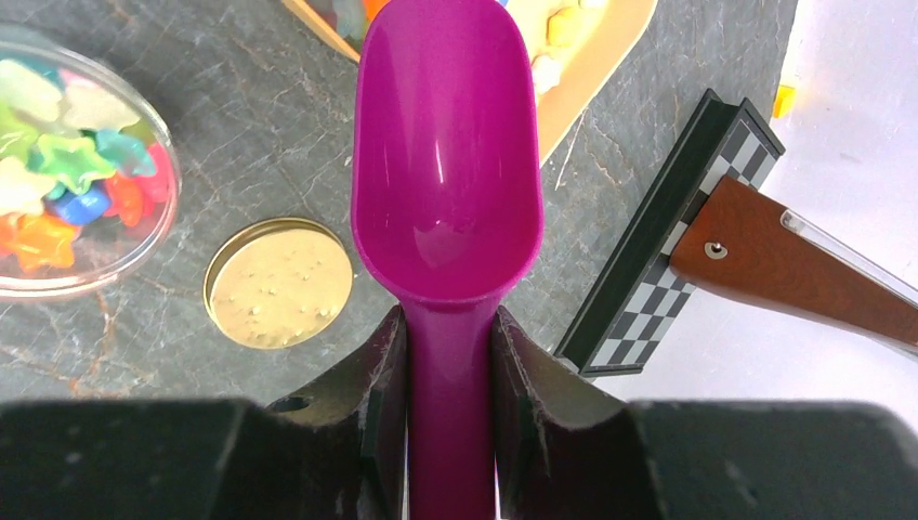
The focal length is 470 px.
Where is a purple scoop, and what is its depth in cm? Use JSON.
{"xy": [447, 217], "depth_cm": 15.7}
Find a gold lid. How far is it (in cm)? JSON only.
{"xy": [278, 276], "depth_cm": 26.6}
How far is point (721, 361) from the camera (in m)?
0.632
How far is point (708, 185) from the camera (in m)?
0.459
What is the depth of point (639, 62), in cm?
36.8
